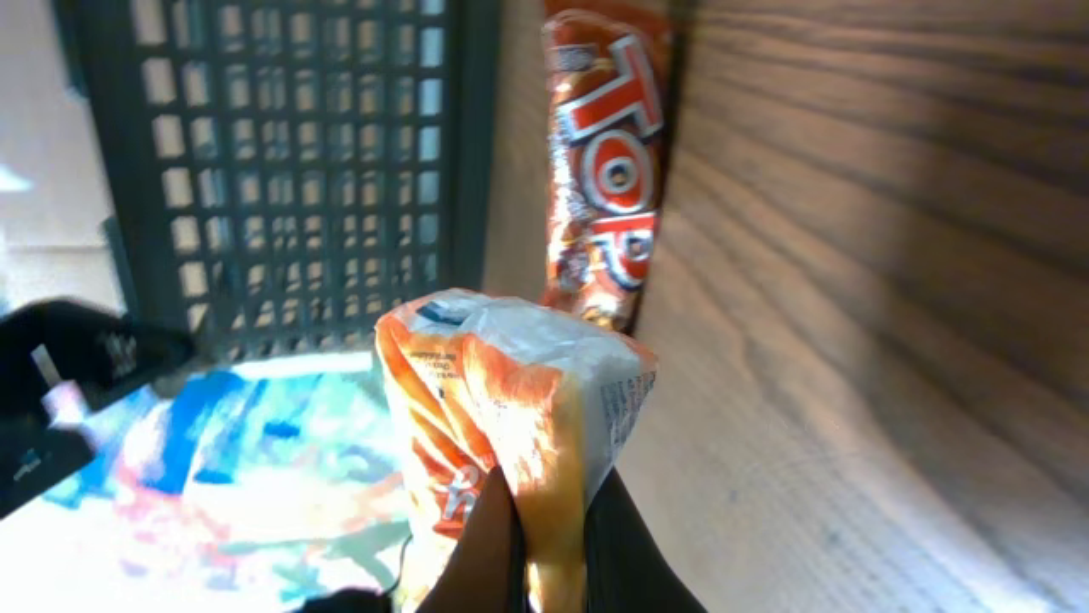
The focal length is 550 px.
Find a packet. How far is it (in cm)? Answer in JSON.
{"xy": [606, 40], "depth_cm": 17.5}
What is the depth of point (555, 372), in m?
0.076
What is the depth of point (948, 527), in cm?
10.6
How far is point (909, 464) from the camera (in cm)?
11.3
